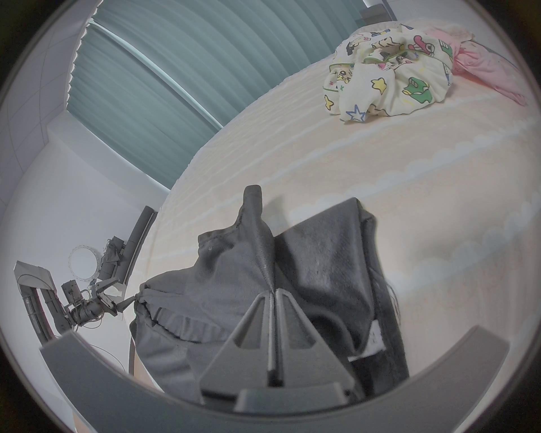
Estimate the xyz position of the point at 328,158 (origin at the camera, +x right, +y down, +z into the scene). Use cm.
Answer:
(6.7, -6.7, 15.3)

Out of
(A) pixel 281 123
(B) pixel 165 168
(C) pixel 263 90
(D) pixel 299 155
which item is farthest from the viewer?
(B) pixel 165 168

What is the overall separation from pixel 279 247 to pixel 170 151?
2122mm

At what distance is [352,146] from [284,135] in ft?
0.492

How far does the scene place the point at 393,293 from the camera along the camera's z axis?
6.5 centimetres

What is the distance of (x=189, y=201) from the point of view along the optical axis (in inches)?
17.05

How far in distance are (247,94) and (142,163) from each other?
1.793 metres

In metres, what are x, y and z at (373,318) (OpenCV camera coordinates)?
(0.061, 0.060, 0.064)

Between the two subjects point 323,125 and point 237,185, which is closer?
point 323,125

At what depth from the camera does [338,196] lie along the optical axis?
12.3 centimetres

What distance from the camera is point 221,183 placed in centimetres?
31.9

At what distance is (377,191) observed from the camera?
0.101 meters

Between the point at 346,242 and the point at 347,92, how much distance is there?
0.168 meters

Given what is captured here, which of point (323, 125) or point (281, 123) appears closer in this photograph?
point (323, 125)

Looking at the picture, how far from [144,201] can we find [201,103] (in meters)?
1.760

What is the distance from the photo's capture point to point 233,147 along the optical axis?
17.03 inches

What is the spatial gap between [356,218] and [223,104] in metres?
1.616

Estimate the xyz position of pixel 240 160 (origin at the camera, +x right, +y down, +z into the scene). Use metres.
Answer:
(-0.068, -0.129, 0.322)

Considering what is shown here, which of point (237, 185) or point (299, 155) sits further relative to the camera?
point (237, 185)

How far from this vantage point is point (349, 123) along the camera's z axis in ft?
0.518

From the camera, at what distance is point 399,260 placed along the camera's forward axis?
0.072 metres

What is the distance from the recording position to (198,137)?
1446 millimetres

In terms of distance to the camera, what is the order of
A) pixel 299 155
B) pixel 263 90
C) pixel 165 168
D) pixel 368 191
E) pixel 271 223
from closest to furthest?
pixel 368 191 → pixel 271 223 → pixel 299 155 → pixel 263 90 → pixel 165 168
